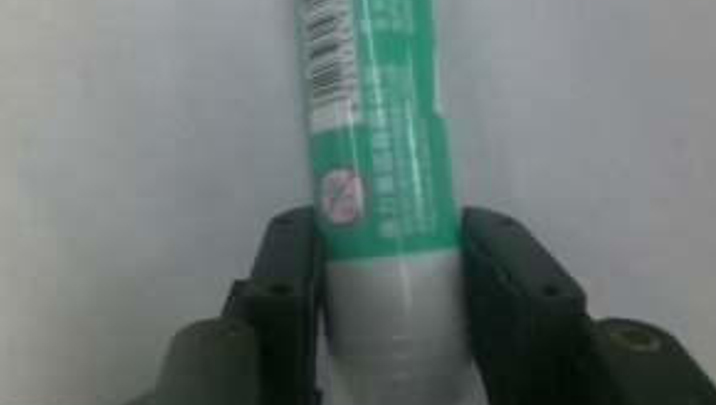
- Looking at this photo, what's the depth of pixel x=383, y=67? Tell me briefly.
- 3.0 inches, roughly.
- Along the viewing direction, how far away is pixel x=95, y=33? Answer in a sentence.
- Pixel x=95, y=33 sits about 4.4 inches away.
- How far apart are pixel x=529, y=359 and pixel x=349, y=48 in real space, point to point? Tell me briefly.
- Around 1.9 inches.
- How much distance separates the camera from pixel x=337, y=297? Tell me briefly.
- 3.1 inches.
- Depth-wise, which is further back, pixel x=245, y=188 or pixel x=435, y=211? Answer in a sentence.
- Pixel x=245, y=188 is further away.
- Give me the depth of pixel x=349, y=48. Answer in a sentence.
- I'd estimate 3.0 inches.
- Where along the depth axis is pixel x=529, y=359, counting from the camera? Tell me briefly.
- 2.7 inches.
